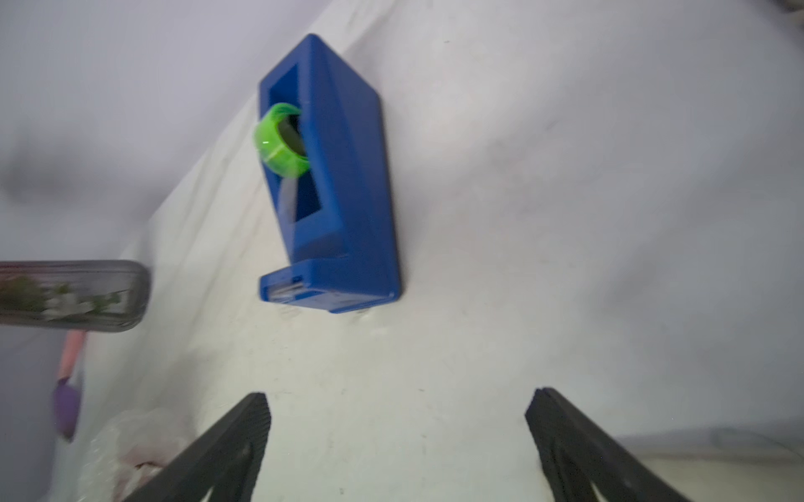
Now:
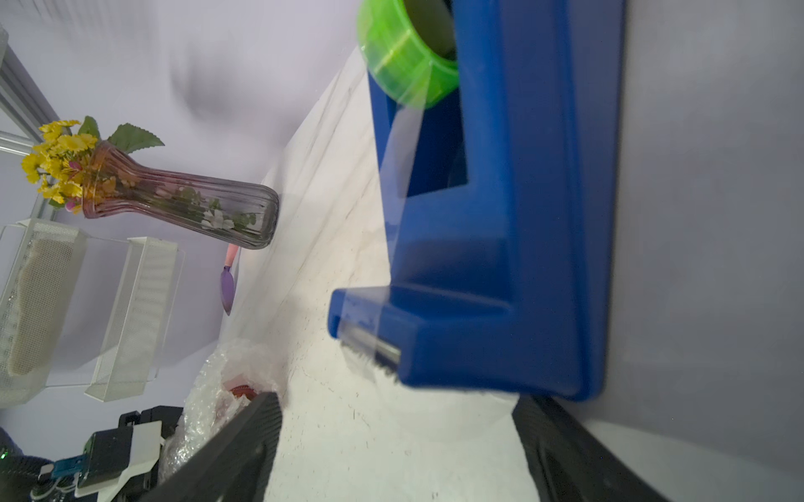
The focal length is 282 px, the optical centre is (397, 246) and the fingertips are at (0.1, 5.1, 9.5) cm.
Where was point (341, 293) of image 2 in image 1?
[265, 275]
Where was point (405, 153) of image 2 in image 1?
[290, 200]
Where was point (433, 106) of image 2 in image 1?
[301, 176]
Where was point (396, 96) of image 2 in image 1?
[280, 172]
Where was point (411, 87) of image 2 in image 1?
[287, 168]
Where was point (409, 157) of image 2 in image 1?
[293, 202]
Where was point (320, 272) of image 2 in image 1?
[220, 311]
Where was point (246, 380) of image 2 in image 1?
[142, 452]
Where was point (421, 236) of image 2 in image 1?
[305, 239]
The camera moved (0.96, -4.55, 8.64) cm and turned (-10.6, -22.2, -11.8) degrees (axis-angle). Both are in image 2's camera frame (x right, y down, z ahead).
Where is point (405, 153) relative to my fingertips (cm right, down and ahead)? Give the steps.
Same point in image 1: (290, 200)
Lens distortion: small, but non-square pixels can throw off triangulation
Depth: about 8.0 cm
Right of the camera = (x - centre x) * depth / focal length = (405 - 397) * 8.0 / 282 = 0.2 cm
Down from the camera = (y - centre y) * depth / focal length = (153 - 246) * 8.0 / 282 = -2.6 cm
From the fingertips = (right, down, depth) - fingertips = (0.2, -2.6, 8.0) - (0.1, 5.1, 9.5) = (0.1, -7.7, -1.5) cm
Would closing now pinch that exact spot? no
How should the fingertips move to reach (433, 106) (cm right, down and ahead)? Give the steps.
Same point in image 1: (301, 176)
Lens distortion: small
Corrected for the turn = (301, 176) rotated by (10.6, 22.2, 11.8) degrees = (433, 114)
Disparity in y = 114 - 106 = 8 px, too small to triangulate
Depth: about 8.4 cm
Right of the camera: about 1.1 cm
Down from the camera: about -3.9 cm
From the fingertips = (right, down, depth) - fingertips = (1.1, -3.9, 8.4) - (0.1, 5.1, 9.5) = (1.0, -9.0, -1.1) cm
Would closing now pinch that exact spot? no
